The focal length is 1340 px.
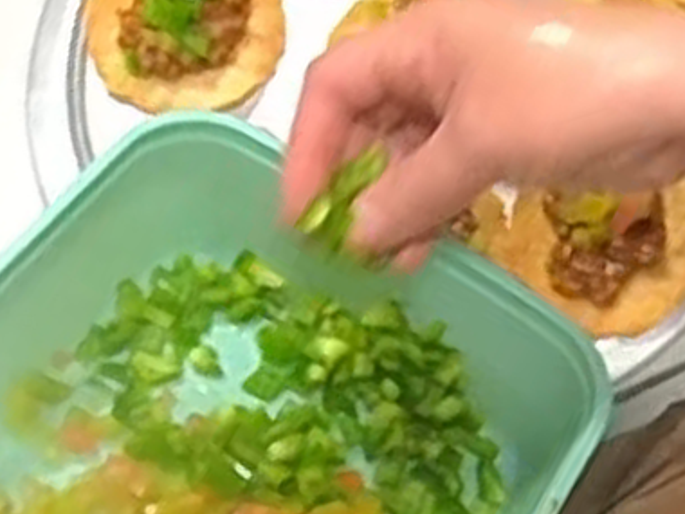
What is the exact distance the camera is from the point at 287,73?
578 mm

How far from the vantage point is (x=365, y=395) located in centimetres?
48.8

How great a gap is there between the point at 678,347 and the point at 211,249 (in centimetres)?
19.2

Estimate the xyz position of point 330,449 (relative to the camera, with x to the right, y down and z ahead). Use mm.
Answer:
(-4, 68, 474)

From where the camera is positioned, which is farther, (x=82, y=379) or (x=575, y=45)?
(x=82, y=379)

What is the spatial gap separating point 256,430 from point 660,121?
0.613 feet

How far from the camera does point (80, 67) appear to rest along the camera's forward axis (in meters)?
0.588

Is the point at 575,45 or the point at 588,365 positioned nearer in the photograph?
the point at 575,45

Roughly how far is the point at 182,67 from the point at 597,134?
25.0 centimetres

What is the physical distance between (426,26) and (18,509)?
8.22 inches

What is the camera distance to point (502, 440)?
19.40 inches

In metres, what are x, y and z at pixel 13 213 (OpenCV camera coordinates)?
(-0.137, -0.018, 0.578)

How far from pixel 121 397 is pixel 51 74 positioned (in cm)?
17.8

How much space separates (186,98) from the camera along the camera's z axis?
572mm

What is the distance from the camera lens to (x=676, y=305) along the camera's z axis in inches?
21.07

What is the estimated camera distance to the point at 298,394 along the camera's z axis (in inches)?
19.44

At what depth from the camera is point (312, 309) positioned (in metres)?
0.509

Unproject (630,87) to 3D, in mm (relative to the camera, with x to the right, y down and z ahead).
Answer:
(79, -47, 365)

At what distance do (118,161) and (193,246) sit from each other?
6.5 centimetres

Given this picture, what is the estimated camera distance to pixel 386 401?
48.5 centimetres
